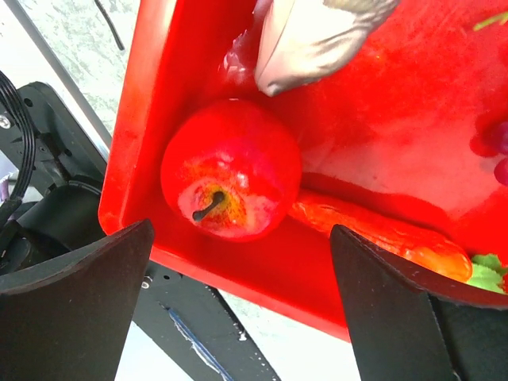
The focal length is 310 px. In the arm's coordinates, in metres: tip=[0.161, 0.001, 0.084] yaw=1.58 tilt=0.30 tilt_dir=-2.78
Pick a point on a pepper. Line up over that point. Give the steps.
Pepper: at (422, 246)
Going straight down, the gripper lands at: (243, 216)
Gap right in the picture ≈ 0.112 m
Gap up in the picture ≈ -0.042 m
Picture right, in the arm's axes = (cos(yaw), sin(yaw)) = (cos(1.58), sin(1.58)) = (-0.009, 1.000)
Picture up, in the arm's axes = (-sin(yaw), cos(yaw)) = (-1.000, -0.009)
Move = gap right × picture right + gap up × picture up = 0.112 × (-0.009, 1.000) + (-0.042) × (-1.000, -0.009) = (0.041, 0.112) m
Goal = tip + move = (0.161, 0.001) + (0.041, 0.112) = (0.202, 0.113) m
Length of the move = √(0.041² + 0.112²) = 0.119 m
Lined up to begin with (within 0.02 m)? 0.119 ≥ 0.02, so no
